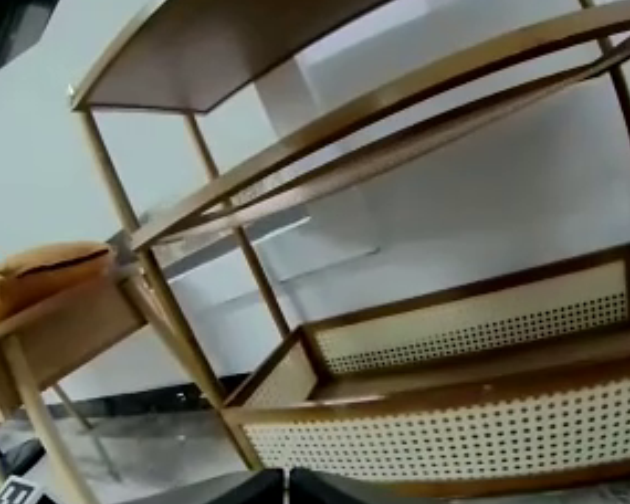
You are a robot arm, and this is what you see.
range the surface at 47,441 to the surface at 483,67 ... 72 centimetres.
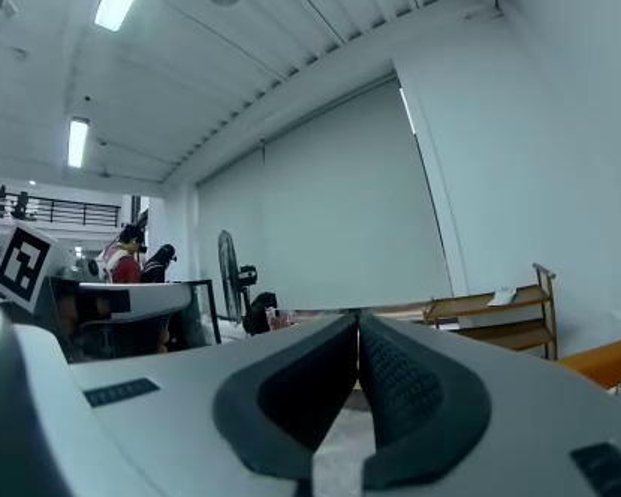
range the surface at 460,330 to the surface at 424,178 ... 107 centimetres.
